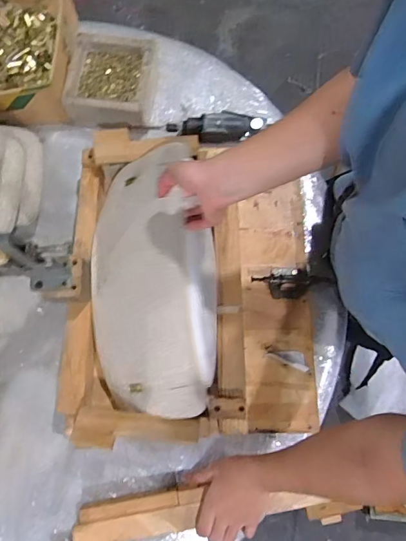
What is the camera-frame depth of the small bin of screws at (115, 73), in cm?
84.7
